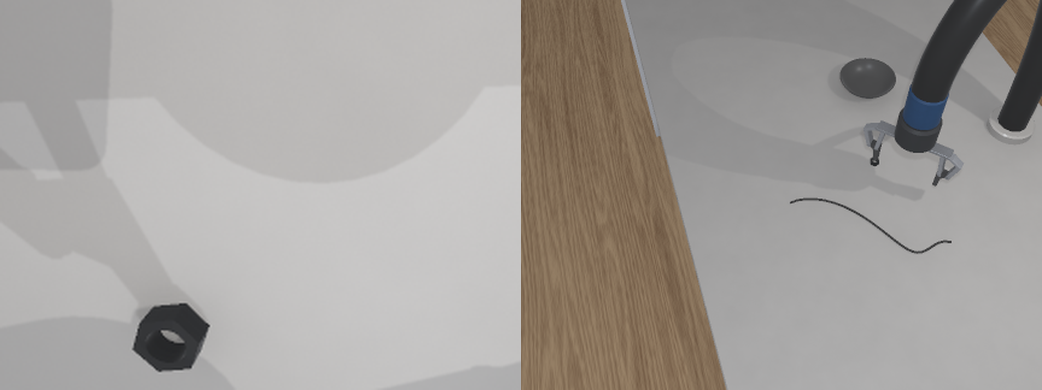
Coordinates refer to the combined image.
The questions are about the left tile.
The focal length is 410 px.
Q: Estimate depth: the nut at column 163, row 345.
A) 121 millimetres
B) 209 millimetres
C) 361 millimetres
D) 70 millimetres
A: A
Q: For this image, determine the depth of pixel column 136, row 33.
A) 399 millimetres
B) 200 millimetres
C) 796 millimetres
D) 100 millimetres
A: D
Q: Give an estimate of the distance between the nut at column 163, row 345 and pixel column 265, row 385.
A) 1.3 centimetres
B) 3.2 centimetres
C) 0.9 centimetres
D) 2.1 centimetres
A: B
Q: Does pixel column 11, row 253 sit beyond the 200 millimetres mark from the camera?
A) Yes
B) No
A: B
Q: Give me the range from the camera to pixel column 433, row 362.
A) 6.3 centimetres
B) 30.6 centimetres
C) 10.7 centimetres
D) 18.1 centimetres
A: C
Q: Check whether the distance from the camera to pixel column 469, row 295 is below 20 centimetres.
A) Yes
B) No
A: A
